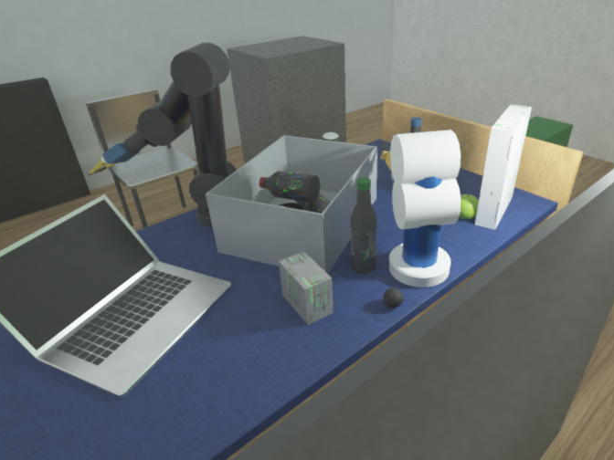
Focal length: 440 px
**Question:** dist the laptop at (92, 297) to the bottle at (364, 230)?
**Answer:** 60.0 cm

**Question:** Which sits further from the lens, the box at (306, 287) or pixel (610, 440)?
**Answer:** Pixel (610, 440)

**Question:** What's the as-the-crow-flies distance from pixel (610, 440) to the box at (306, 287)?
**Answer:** 148.9 cm

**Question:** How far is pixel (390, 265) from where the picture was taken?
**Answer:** 100.6 cm

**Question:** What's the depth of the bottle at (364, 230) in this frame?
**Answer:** 95.8 cm

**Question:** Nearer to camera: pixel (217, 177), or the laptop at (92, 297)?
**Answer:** The laptop at (92, 297)

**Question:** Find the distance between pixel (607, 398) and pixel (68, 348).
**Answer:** 191.8 cm

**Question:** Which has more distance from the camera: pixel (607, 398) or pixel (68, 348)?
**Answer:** Pixel (607, 398)

